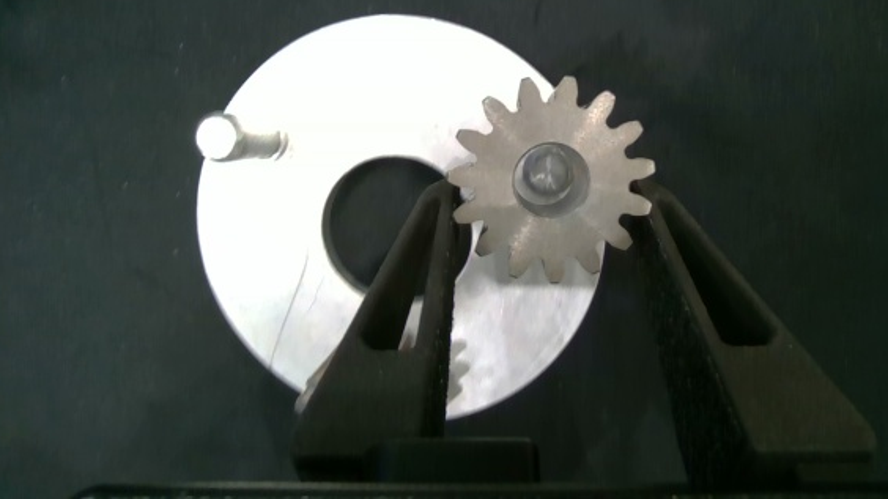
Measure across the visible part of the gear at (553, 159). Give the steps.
True span ≈ 3.7 cm
Endpoints: (538, 257), (566, 77)
Apparent span = √((566 − 538)² + (257 − 77)²) = 182 px
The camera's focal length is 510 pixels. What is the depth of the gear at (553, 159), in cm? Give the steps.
Depth = focal length × true span ÷ apparent span = 510 × 3.7 ÷ 182 = 10.4 cm
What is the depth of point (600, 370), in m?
0.181
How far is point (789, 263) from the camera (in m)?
0.170
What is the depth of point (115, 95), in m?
0.179
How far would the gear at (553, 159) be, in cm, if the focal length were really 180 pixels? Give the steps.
Depth = focal length × true span ÷ apparent span = 180 × 3.7 ÷ 182 = 3.7 cm
